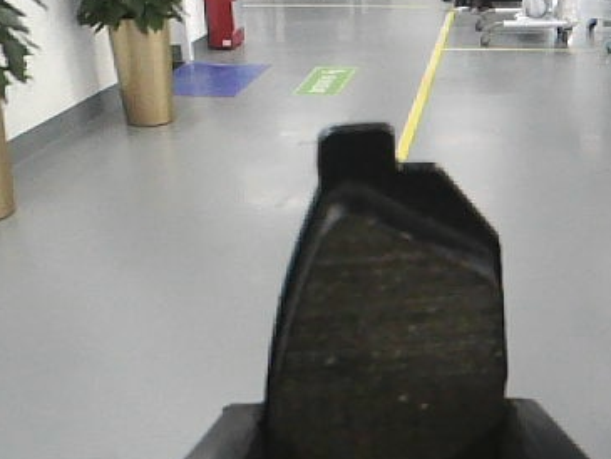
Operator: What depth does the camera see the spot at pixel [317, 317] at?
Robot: 0.4 feet
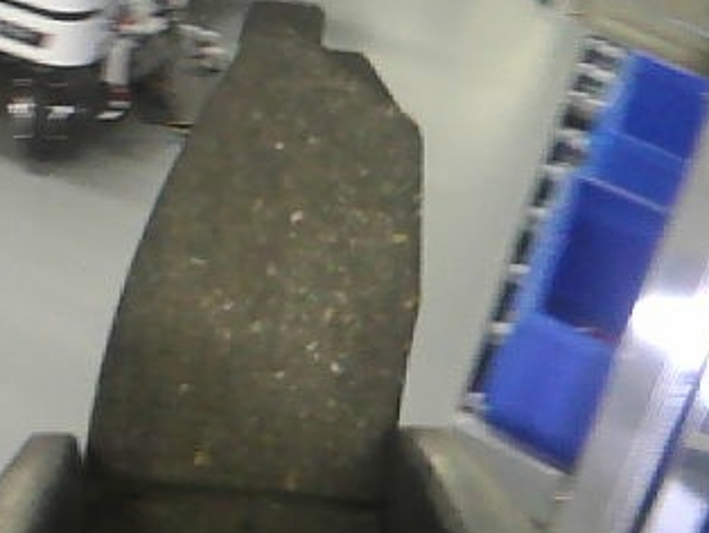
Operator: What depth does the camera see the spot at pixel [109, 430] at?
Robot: 0.4 feet
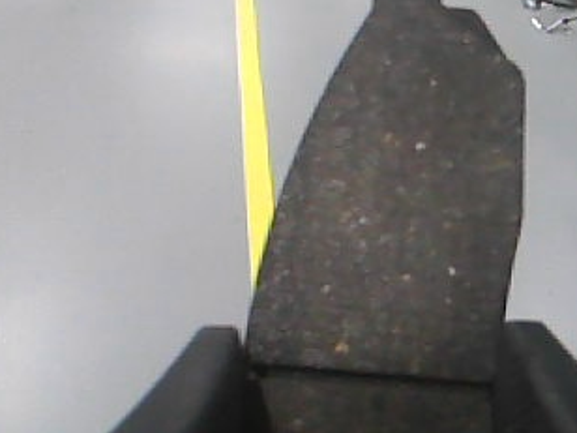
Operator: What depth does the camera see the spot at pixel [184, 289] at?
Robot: 5.4 feet
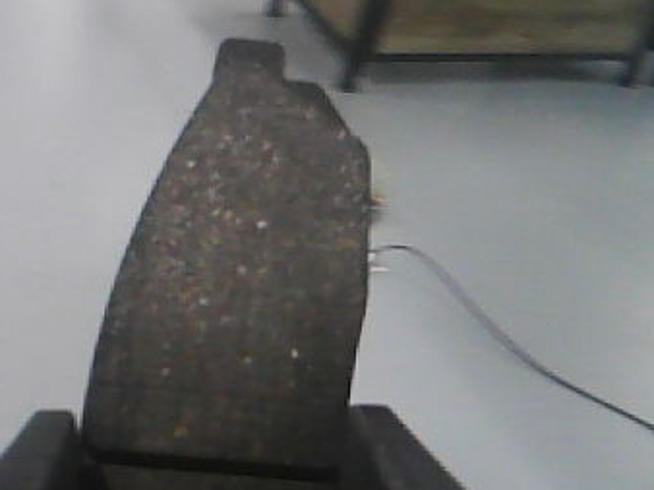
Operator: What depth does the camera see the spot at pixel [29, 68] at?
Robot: 8.4 feet
